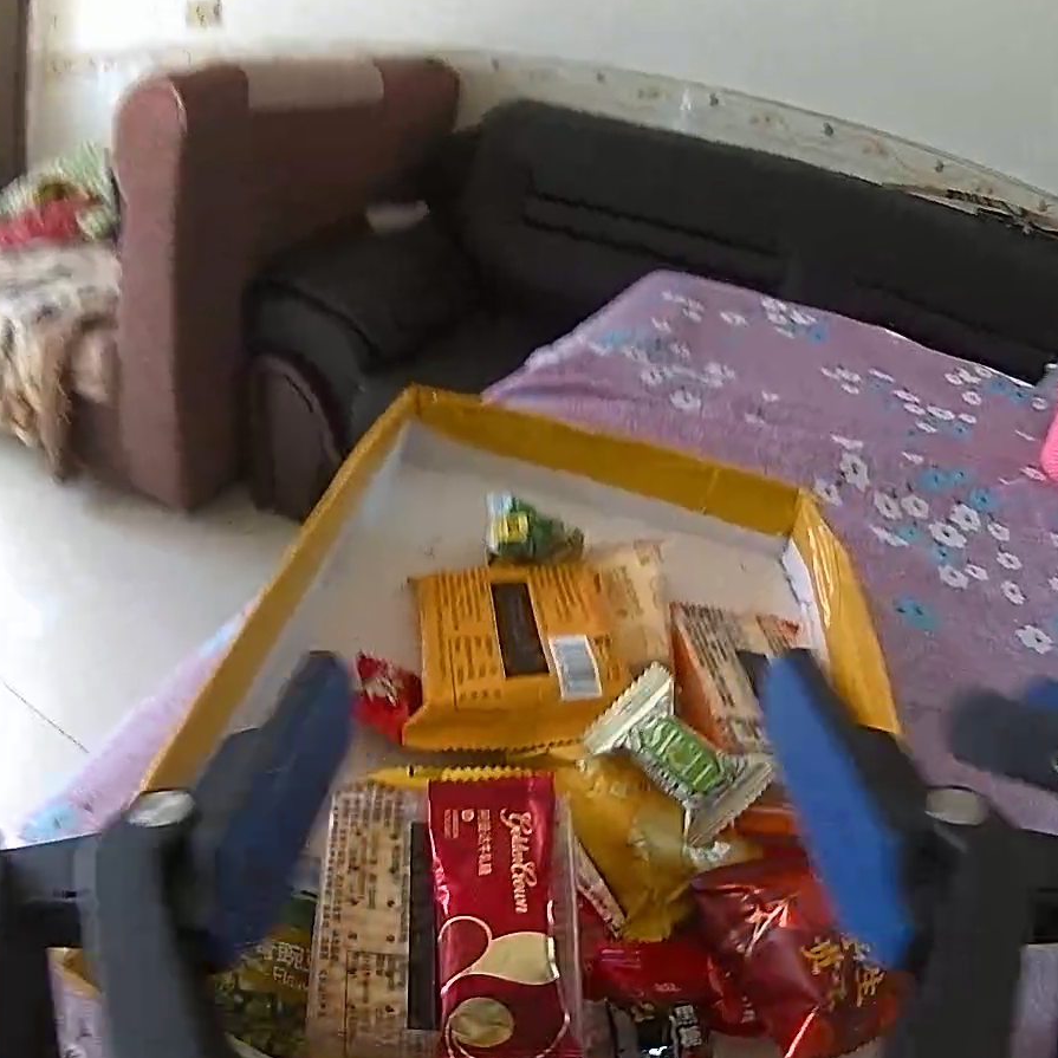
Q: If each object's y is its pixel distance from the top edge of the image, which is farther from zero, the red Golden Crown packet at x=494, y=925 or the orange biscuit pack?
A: the red Golden Crown packet
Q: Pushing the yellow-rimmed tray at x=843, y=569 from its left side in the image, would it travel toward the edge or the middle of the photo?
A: the edge
